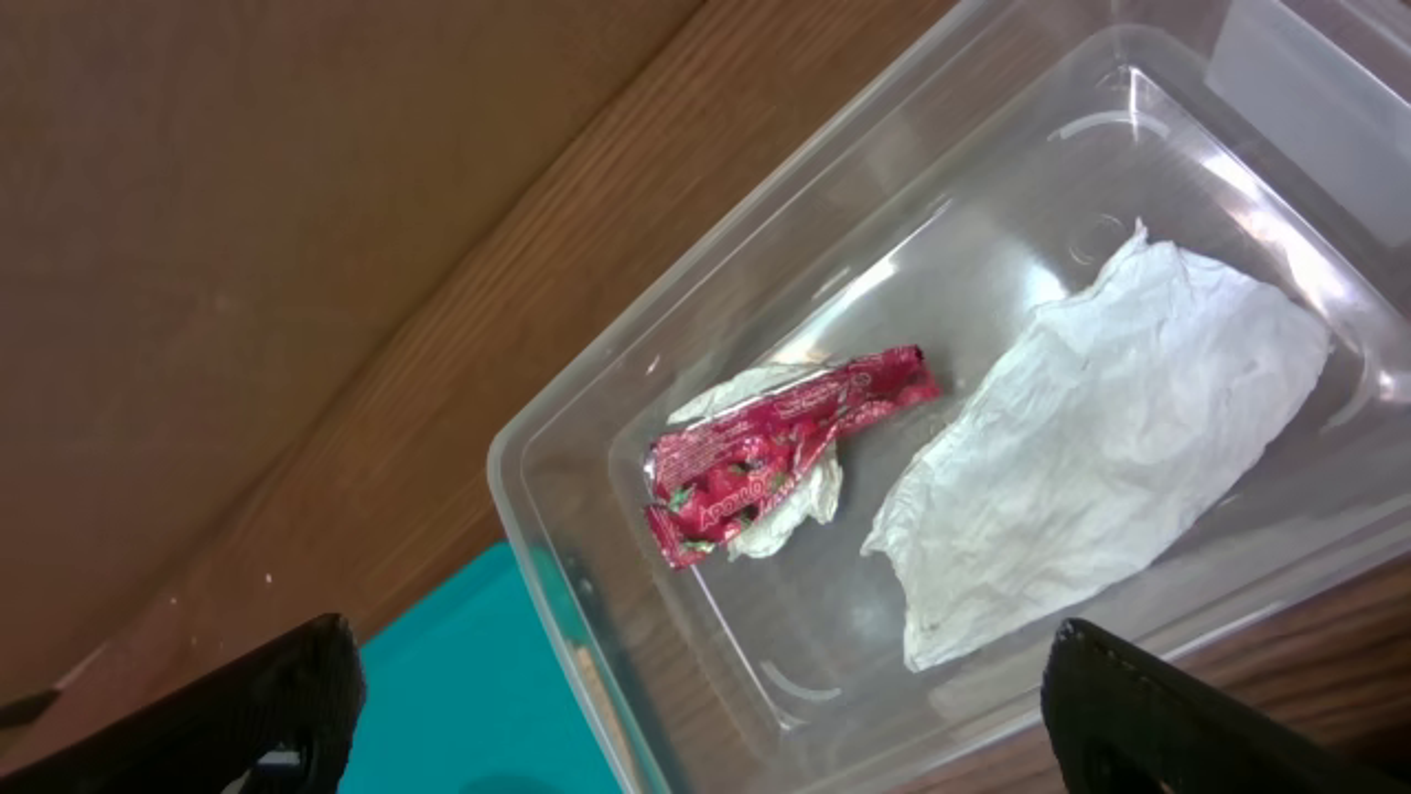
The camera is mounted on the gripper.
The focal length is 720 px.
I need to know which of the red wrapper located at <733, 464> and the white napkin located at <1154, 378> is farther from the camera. The farther one is the red wrapper.
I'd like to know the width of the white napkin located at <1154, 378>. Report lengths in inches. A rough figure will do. Somewhere near 3 inches.
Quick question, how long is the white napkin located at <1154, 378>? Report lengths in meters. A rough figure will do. Around 0.18 meters long.
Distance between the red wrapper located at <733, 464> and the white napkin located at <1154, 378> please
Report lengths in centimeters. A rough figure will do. It's about 17 centimeters.
